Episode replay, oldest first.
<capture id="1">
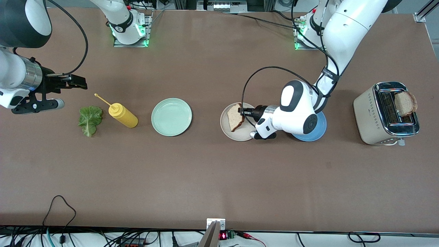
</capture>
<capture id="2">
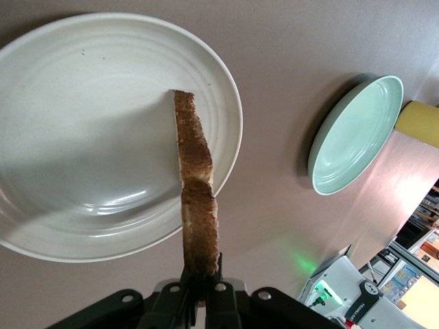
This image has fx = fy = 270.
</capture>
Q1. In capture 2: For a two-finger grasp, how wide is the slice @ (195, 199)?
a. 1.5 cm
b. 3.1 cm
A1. a

